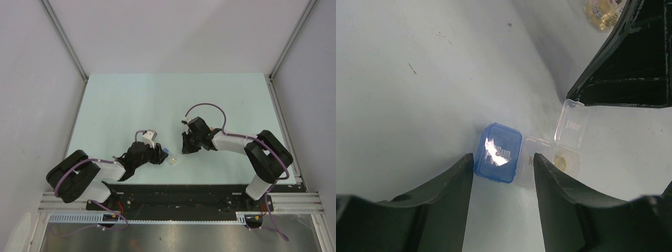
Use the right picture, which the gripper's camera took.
* **required lateral move for the orange-tan pill located at (563, 161):** right
* **gap fingertips the blue end lid located at (497, 152):** 12 millimeters
* **the orange-tan pill located at (563, 161) ahead of fingertips along the gripper's axis:** 14 millimeters
